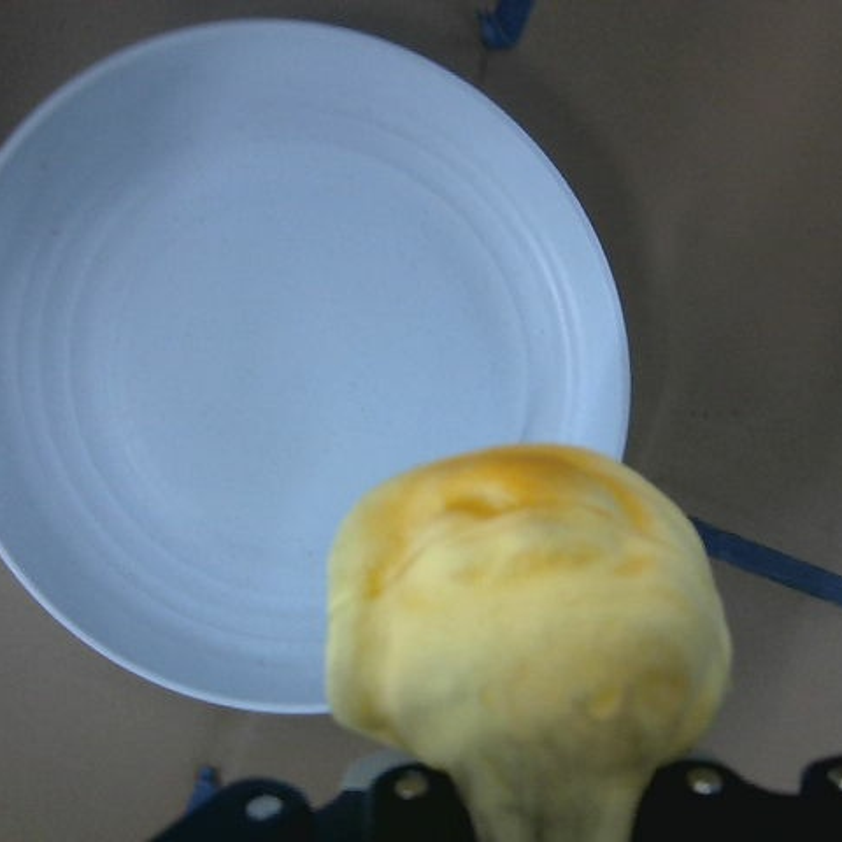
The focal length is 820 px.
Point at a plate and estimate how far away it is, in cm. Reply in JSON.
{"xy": [267, 271], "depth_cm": 25.0}
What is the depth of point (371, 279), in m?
0.251
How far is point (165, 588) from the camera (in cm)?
26.4
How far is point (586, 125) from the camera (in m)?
0.248
